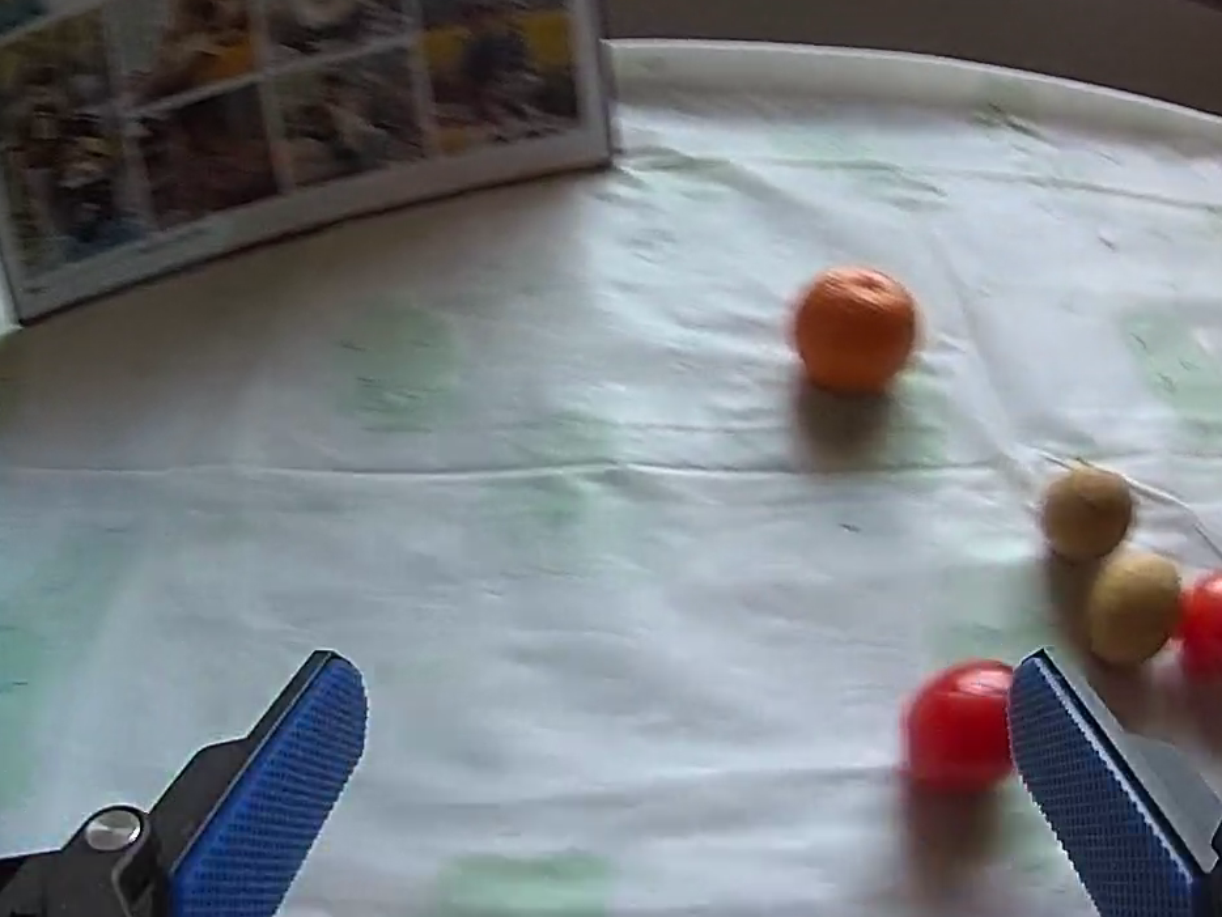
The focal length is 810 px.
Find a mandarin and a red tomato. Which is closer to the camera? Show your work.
Mandarin: pixel (855, 326), depth ≈ 22.6 cm
Red tomato: pixel (957, 726), depth ≈ 14.1 cm
Comparison: 14.1 < 22.6
Closer: red tomato
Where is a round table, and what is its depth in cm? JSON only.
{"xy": [635, 493], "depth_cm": 21.1}
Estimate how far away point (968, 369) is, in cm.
25.1
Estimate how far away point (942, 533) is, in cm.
20.3
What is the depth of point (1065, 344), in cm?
26.3
